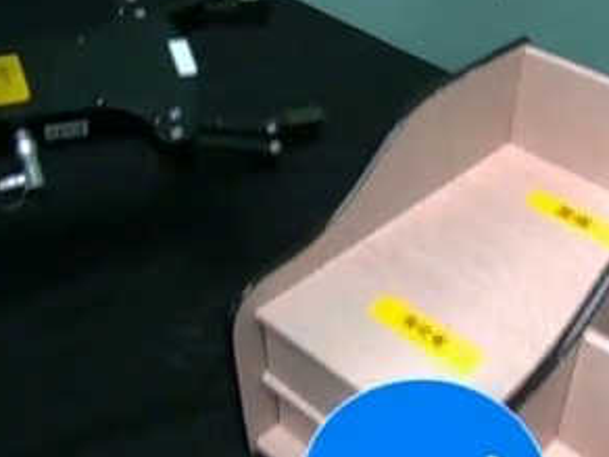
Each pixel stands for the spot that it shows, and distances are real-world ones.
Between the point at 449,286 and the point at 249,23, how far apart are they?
17.5 centimetres

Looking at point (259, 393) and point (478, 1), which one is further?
point (478, 1)

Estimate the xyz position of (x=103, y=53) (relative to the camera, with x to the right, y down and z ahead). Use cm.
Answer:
(-8.6, -7.6, 36.9)

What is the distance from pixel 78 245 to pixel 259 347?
0.191 metres

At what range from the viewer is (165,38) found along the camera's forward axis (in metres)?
0.379

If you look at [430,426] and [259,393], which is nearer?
[430,426]

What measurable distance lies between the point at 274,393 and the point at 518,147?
0.567 feet

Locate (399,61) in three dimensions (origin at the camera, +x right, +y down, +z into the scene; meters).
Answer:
(0.076, -0.133, 0.657)

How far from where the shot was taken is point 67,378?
1.340ft

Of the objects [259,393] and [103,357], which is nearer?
[259,393]

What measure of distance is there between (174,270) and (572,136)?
0.746 ft

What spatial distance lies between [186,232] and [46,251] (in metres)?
0.079

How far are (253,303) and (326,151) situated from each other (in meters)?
0.256

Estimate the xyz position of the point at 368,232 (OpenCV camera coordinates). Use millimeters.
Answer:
(28, 2, 356)

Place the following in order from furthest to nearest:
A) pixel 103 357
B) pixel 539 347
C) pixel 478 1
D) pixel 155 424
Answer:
1. pixel 478 1
2. pixel 103 357
3. pixel 155 424
4. pixel 539 347

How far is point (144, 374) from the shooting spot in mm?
409

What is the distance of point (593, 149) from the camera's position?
375 mm

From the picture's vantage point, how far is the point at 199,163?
368 mm

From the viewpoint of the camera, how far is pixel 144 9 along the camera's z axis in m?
0.388

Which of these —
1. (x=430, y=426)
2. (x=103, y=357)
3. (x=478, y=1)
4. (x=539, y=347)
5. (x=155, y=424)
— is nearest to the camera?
(x=430, y=426)

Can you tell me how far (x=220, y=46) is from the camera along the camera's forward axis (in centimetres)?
68.0

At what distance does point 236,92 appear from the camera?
2.044ft

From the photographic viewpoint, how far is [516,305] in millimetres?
321
